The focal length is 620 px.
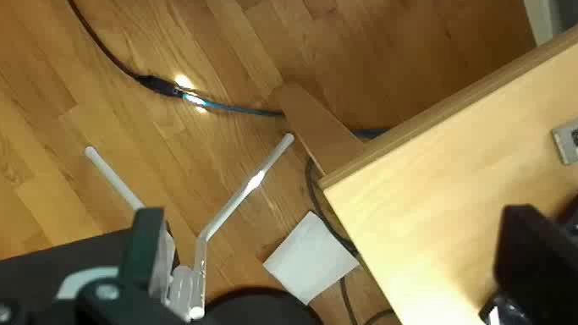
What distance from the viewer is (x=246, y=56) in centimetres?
133.7

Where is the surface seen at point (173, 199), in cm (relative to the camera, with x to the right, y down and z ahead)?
(-26.9, 8.5, 141.6)

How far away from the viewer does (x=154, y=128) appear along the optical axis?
4.482 ft

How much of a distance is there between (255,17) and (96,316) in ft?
4.12

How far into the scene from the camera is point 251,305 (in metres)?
1.46

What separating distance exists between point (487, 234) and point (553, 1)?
1.239 ft

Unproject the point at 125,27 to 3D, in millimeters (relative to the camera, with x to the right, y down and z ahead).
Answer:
(-350, -290, 1296)

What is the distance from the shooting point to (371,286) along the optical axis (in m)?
1.53

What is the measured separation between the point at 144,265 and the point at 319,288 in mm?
1399

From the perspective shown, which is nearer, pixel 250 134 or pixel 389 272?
pixel 389 272

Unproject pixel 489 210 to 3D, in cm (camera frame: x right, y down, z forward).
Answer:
(18.7, 4.5, 61.3)

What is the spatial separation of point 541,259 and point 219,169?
1.28m

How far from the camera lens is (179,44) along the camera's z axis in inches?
51.84

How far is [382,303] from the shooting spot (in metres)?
1.55

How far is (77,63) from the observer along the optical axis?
1.31 metres

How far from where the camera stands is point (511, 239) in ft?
0.53

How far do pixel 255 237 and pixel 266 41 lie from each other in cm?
45.1

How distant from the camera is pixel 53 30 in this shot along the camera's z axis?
1.29 metres

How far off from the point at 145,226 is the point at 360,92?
4.161ft

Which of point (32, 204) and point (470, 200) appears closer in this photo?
point (470, 200)

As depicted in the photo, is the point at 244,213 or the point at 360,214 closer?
the point at 360,214
